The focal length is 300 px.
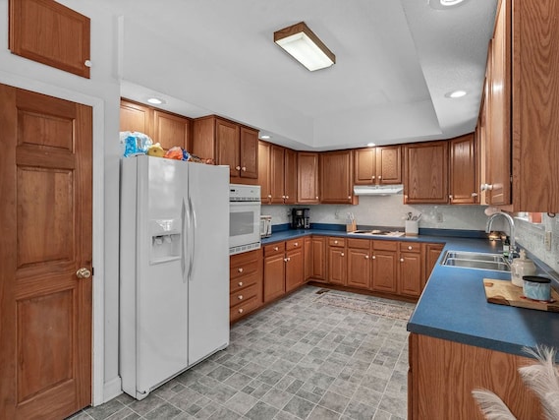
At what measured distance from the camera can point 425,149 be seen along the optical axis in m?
4.06

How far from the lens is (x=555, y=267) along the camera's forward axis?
5.49 ft

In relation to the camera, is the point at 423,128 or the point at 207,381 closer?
the point at 207,381

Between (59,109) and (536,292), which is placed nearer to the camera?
(536,292)

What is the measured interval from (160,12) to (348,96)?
2301mm

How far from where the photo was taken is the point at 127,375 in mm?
2072

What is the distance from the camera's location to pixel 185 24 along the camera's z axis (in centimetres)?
217

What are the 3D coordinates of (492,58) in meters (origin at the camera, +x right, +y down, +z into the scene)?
(0.99, -0.71, 1.39)

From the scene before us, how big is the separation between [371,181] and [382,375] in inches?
110

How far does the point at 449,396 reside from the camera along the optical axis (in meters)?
1.18

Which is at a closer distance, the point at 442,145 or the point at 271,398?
the point at 271,398

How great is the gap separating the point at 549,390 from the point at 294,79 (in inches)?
119

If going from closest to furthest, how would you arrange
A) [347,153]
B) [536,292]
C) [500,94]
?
[500,94] < [536,292] < [347,153]

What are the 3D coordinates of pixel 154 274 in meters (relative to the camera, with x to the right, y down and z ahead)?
(-0.87, 0.45, 2.10)

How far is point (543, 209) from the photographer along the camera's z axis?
83 cm

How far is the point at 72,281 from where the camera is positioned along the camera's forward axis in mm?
1885

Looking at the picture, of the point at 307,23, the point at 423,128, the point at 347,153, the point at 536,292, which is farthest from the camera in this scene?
the point at 347,153

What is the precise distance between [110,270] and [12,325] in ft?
1.85

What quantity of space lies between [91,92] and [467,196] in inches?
156

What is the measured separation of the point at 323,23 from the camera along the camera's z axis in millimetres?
2123

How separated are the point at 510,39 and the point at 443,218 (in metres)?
3.81

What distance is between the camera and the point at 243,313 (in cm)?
322

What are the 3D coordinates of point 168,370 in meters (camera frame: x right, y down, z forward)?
(-0.81, 1.17, 2.18)
